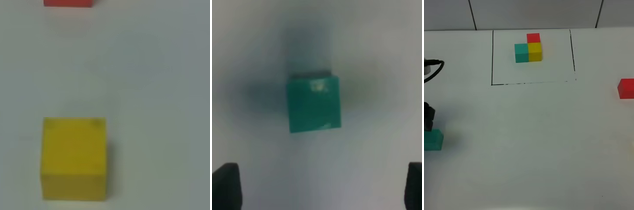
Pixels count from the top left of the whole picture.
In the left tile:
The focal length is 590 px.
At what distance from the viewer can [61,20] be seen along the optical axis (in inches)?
18.56

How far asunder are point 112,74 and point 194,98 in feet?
0.205

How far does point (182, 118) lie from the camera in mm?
420

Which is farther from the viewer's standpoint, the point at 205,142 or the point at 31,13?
the point at 31,13

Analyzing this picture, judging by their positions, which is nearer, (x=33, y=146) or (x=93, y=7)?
(x=33, y=146)

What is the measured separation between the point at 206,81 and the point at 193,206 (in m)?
0.103

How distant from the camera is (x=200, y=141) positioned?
40.9 centimetres

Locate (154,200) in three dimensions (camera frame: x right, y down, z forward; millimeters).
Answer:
(31, 61, 381)

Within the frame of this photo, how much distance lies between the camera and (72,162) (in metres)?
0.351

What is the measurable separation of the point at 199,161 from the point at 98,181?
81 millimetres

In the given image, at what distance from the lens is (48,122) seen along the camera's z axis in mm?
366

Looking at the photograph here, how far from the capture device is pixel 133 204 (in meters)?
0.379

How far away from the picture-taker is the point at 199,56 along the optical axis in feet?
1.491

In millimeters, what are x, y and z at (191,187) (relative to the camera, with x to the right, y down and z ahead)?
(56, 53, 389)

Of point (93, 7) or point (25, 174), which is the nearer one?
point (25, 174)

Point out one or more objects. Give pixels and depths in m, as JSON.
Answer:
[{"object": "yellow cube", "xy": [74, 158], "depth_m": 0.353}]

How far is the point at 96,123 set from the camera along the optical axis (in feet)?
1.203
